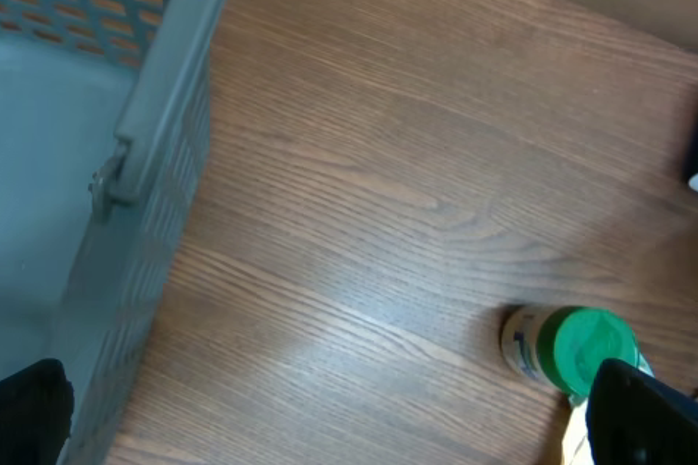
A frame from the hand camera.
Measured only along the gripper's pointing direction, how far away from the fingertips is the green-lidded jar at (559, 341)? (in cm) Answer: 15.7 cm.
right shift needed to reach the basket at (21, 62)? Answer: No.
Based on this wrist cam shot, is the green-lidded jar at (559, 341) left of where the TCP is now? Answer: No.
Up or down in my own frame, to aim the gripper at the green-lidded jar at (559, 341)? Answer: Down.
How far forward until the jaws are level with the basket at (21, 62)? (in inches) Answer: 14.6 in.
